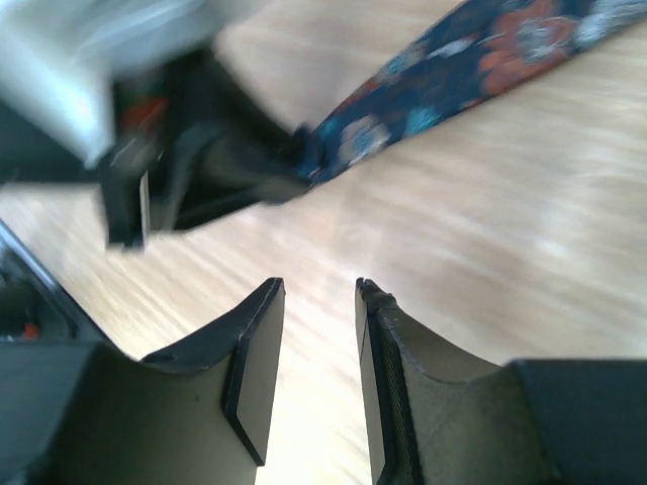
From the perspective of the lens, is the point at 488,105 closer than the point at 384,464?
No

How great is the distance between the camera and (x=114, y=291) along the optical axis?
35.5 centimetres

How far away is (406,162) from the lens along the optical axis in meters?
0.198

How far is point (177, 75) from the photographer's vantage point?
0.126 m

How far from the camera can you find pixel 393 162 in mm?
202

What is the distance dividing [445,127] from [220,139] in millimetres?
107

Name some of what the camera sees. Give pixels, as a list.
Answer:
- tie (475, 62)

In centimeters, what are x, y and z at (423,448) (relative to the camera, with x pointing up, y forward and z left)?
(-3.3, 6.3, -1.6)

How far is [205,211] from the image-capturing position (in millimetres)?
198

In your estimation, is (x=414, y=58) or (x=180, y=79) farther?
(x=414, y=58)

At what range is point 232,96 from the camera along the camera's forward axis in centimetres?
16.5

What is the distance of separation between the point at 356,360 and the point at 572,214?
0.125m

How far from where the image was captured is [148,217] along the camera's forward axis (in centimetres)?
16.4

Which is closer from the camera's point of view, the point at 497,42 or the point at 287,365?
the point at 497,42

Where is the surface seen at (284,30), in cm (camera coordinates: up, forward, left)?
(13.0, 24.2, 2.5)

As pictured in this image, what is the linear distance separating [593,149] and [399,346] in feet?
0.419

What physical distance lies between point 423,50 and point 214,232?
17.7 cm

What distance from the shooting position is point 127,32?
11.0 centimetres
